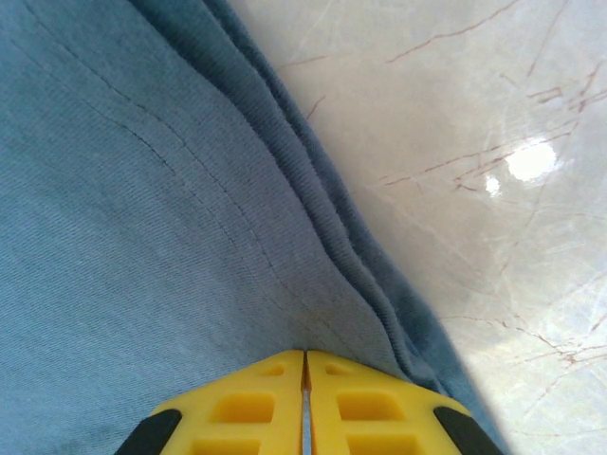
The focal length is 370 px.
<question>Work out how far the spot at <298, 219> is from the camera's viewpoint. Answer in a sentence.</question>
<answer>Its depth is about 2.6 inches.</answer>
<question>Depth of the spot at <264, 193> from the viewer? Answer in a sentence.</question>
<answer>I'd estimate 2.6 inches.</answer>
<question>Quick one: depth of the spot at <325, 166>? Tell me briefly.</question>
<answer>Estimated at 2.6 inches.</answer>
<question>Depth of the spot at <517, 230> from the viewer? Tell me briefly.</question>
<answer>Maybe 2.7 inches.</answer>
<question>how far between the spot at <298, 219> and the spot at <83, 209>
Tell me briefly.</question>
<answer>~1.8 inches</answer>
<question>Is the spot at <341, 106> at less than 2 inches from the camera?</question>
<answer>No.</answer>
